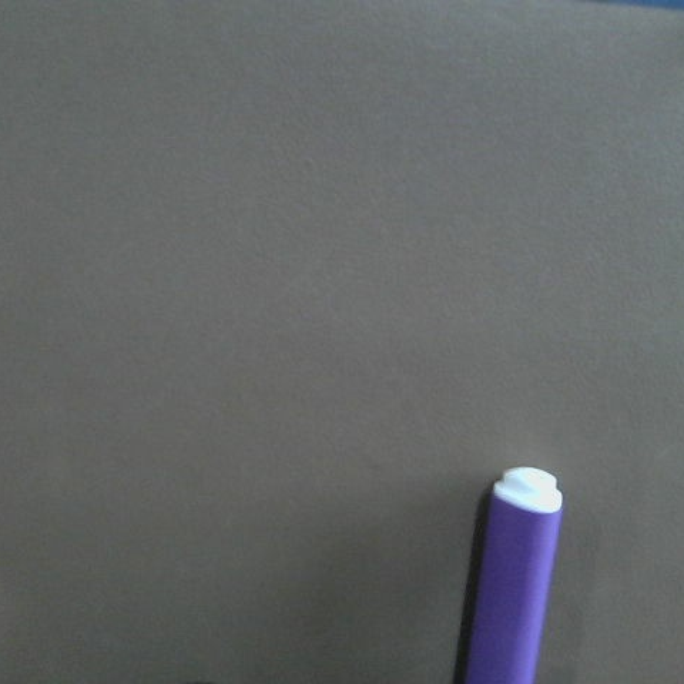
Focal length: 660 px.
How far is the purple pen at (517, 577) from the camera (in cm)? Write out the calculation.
Physical span ~ 1.5 cm
Opposite edges: (480, 572), (548, 582)
Span in pixels = sqrt((548 - 480)**2 + (582 - 572)**2) = 69 px
Depth = focal length * physical span / span in pixels = 660 * 1.5 / 69 = 14.3 cm
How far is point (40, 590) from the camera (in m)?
0.157
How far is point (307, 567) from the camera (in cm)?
15.9
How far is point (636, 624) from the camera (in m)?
0.164
